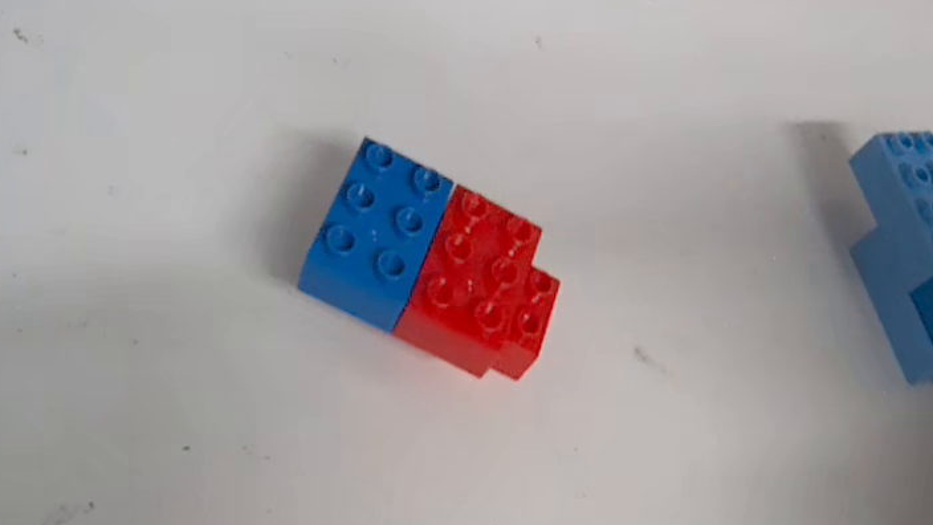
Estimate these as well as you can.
Q: To pick up the joined blue brick at (x=382, y=219), how wide is it across (cm)?
A: 3.4
Q: If you measured the joined blue brick at (x=382, y=219) with a tape, what would you get along its longest side (cm)?
A: 5.2
Q: What's the depth to the joined blue brick at (x=382, y=219) (cm)?
A: 29.0
